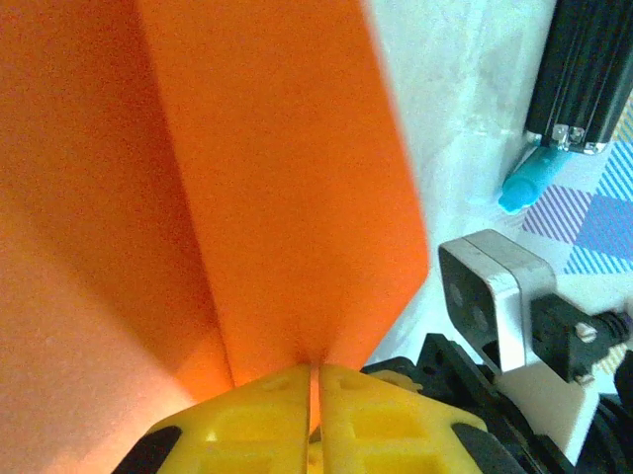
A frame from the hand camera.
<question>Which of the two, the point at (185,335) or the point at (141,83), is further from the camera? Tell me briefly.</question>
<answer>Probably the point at (185,335).</answer>
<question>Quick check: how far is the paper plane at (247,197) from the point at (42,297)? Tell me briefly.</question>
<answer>About 42 mm apart.</answer>
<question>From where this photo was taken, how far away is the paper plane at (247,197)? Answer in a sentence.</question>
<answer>The paper plane at (247,197) sits about 82 mm away.</answer>
